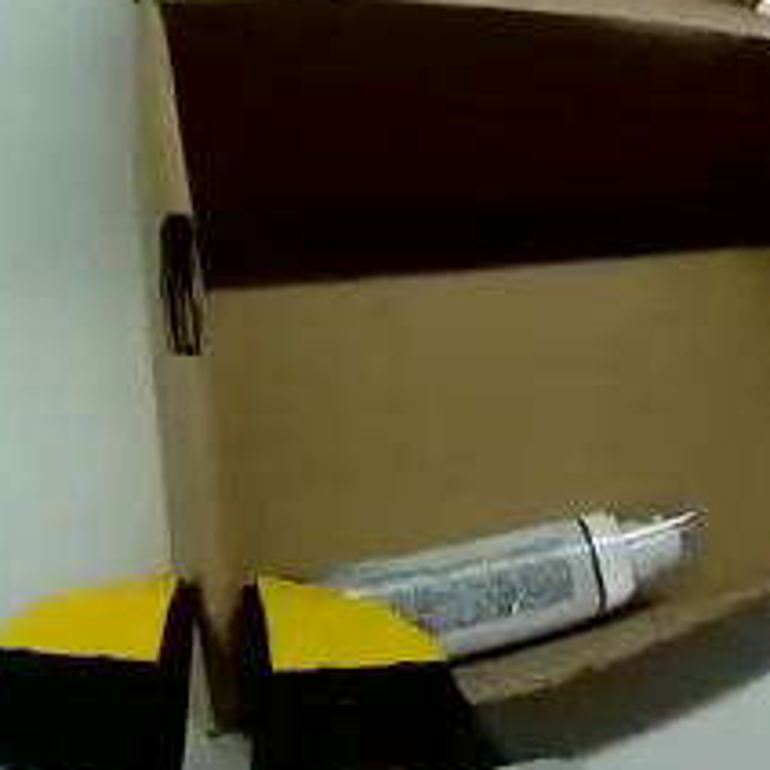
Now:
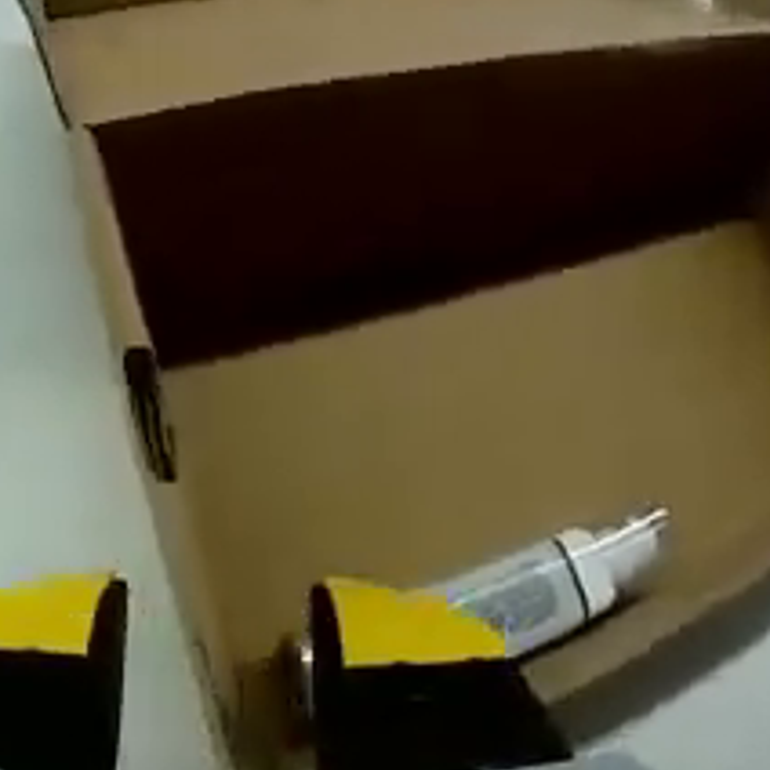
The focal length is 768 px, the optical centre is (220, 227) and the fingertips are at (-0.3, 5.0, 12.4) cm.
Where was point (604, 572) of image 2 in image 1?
[626, 565]
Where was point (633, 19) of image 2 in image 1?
[710, 16]
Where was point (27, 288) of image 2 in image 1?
[72, 200]
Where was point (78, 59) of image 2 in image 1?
out of view
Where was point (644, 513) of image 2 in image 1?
[672, 514]
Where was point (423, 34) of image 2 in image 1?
out of view
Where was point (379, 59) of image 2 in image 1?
out of view
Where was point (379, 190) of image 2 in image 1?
[443, 134]
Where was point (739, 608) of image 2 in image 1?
[747, 629]
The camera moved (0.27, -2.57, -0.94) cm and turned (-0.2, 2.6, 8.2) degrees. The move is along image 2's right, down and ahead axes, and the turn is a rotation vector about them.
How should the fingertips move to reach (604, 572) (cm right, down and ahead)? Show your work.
Same point in image 1: (626, 565)
Lens distortion: too large to triangulate
Depth ≈ 18.0 cm
Right of the camera ≈ 10.8 cm
Down from the camera ≈ 9.7 cm
Offset = (right, down, depth) - fingertips = (10.8, 9.7, 18.0) - (-0.3, 5.0, 12.4) = (11.1, 4.7, 5.6) cm
Would the fingertips close on that exact spot? no
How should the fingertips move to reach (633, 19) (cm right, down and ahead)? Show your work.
Same point in image 1: (710, 16)
Lens distortion: too large to triangulate
Depth ≈ 24.9 cm
Right of the camera ≈ 15.4 cm
Down from the camera ≈ -7.7 cm
Offset = (right, down, depth) - fingertips = (15.4, -7.7, 24.9) - (-0.3, 5.0, 12.4) = (15.7, -12.7, 12.5) cm
Would the fingertips close on that exact spot? no
